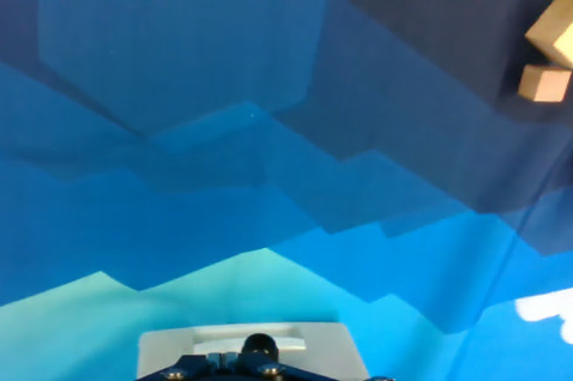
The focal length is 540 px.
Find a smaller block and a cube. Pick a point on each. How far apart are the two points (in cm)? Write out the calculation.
Smaller block: pixel (544, 78), depth: about 34.4 cm
Cube: pixel (568, 30), depth: about 31.9 cm
Gap across the image: about 2.2 cm
Depth gap = 34.4 - 31.9 = 2.5 cm
Distance = sqrt(gap across the image^2 + depth gap^2) = sqrt(2.2^2 + 2.5^2) = 3.3 cm
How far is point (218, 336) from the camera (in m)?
0.435
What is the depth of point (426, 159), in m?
0.385
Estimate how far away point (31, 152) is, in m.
0.360
